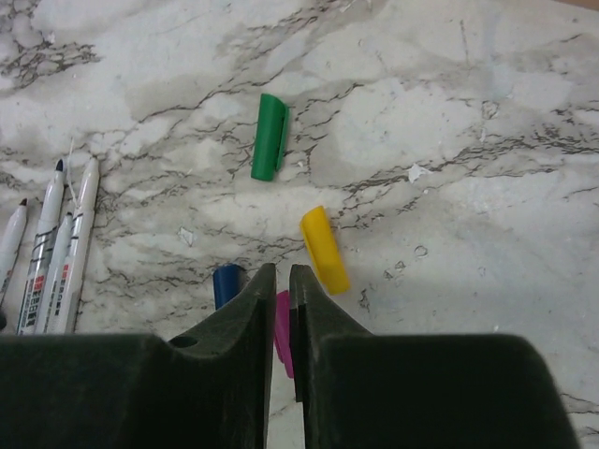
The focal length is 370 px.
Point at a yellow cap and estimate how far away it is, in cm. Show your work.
Pixel: (319, 238)
Opposite edges: (309, 211), (338, 293)
Apparent span = √((338 − 309)² + (293 − 211)²) = 87 px
Real span ≈ 4.0 cm
Distance from the camera = focal length × real span / apparent span = 370 × 4.0 / 87 = 17.0 cm
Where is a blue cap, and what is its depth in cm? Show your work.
Pixel: (227, 276)
Opposite edges: (213, 287), (240, 285)
Apparent span = √((240 − 213)² + (287 − 285)²) = 27 px
Real span ≈ 1.4 cm
Distance from the camera = focal length × real span / apparent span = 370 × 1.4 / 27 = 19.2 cm
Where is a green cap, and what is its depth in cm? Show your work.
Pixel: (269, 145)
Opposite edges: (265, 180), (276, 97)
Apparent span = √((276 − 265)² + (180 − 97)²) = 84 px
Real span ≈ 4.0 cm
Distance from the camera = focal length × real span / apparent span = 370 × 4.0 / 84 = 17.6 cm
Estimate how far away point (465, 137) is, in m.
0.170
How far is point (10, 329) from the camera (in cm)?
22.2
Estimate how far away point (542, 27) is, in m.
0.164
